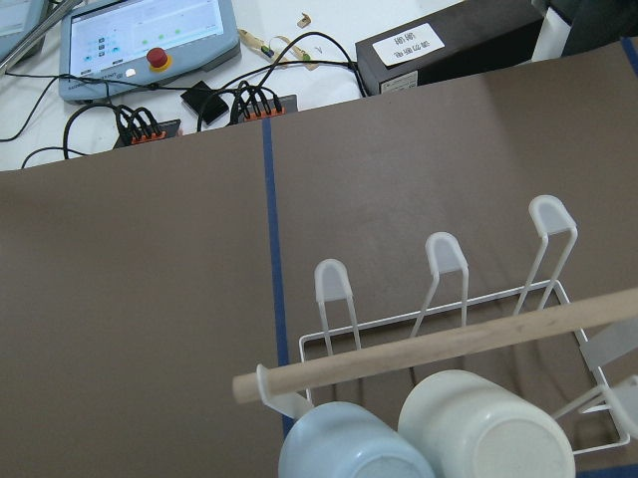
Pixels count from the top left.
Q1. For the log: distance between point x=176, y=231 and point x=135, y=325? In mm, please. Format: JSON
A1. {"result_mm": 103}

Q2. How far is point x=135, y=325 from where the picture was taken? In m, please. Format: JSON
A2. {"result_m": 0.45}

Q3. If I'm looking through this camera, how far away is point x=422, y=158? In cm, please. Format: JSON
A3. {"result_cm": 48}

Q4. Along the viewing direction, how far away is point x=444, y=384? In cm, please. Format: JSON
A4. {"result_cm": 27}

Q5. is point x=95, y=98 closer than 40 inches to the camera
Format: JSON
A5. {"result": true}

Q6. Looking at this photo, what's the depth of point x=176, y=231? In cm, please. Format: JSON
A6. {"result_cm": 49}

